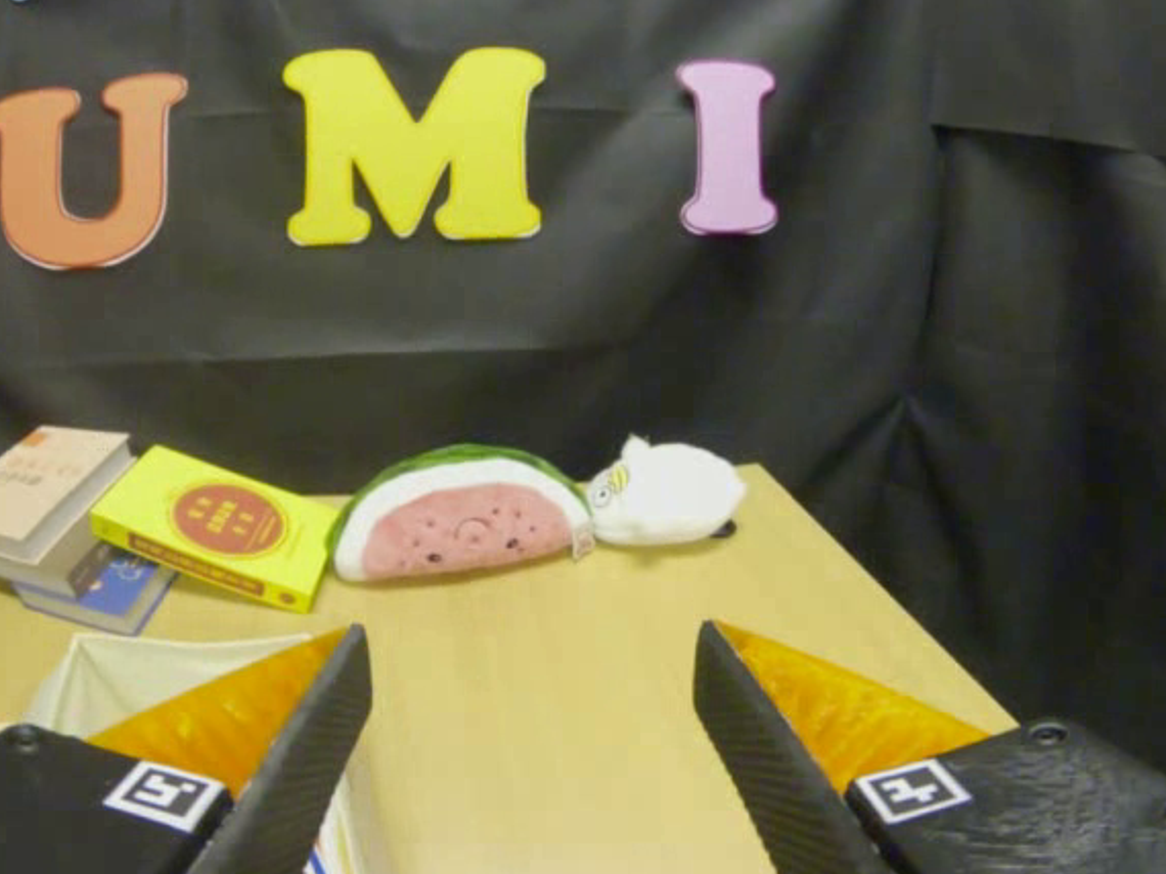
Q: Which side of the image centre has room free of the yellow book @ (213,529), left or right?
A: right
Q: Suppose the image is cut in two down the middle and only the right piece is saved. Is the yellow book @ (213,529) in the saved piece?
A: no
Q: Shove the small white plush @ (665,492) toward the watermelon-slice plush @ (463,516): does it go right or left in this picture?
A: left
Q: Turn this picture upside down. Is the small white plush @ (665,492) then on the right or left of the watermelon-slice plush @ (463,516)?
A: left
